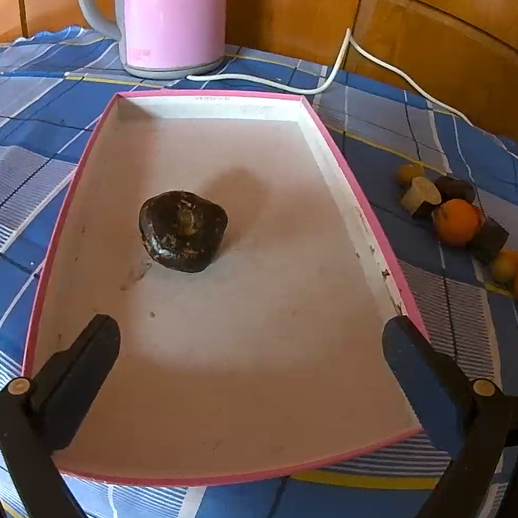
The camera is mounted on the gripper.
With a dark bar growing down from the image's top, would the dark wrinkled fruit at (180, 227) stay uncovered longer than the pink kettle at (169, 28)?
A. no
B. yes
B. yes
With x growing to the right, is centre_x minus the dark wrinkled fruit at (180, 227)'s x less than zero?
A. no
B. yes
A. no
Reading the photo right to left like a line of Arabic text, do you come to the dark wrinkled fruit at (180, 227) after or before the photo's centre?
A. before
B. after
B. after
